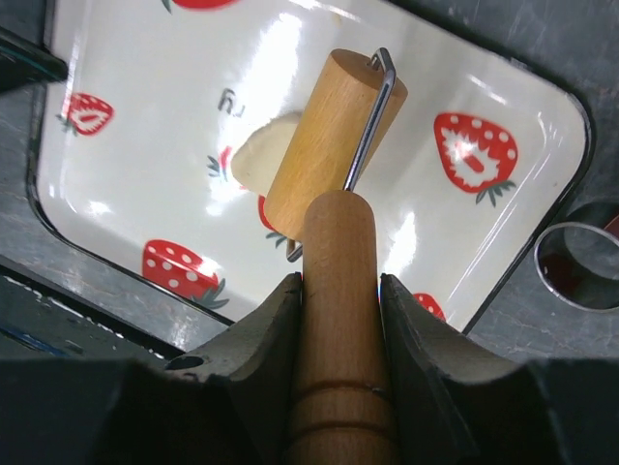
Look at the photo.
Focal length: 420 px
In the actual world, the surface at column 511, row 80 is how far from the surface at column 242, row 346, in inches? A rough figure will do. Number only. 9
Distance of the surface at column 258, row 67 from the lens, in inches? A rough figure will do. Number only. 11
If I'm looking through this camera, how far away is the surface at column 138, row 27, in inches? A rough figure will do. Number only. 11
Range to the surface at column 242, row 346, in inches? A rough figure will do. Number only. 3
Length of the straight line joining the surface at column 159, row 348 and the surface at column 313, row 191, in inches? A rough figure will do. Number only. 11
please estimate depth for the surface at column 313, row 191
(in inches) A rough figure will do. Number only. 8
